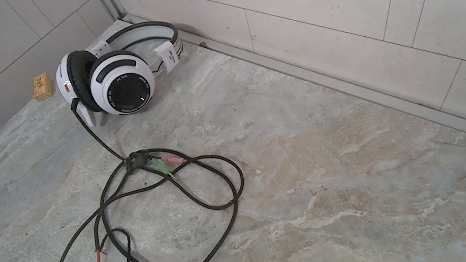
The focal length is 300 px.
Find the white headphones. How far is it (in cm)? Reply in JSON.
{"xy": [107, 77], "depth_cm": 45.8}
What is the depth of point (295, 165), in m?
0.42
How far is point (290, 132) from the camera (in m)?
0.45
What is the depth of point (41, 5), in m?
0.63
